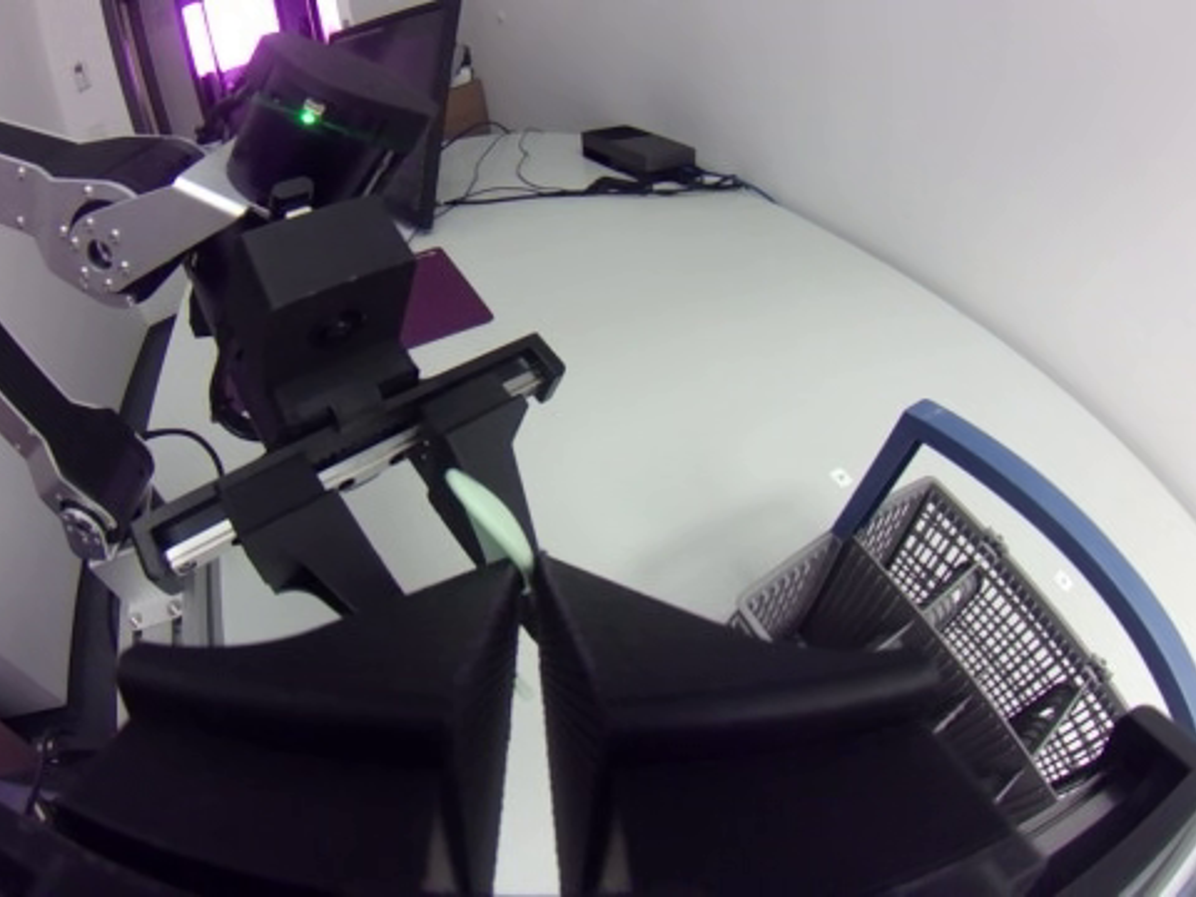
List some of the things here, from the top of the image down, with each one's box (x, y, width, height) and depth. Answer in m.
1. black monitor: [329, 0, 132, 229], 0.749 m
2. brown cardboard box: [444, 80, 44, 62], 1.915 m
3. maroon mat: [401, 249, 92, 100], 0.689 m

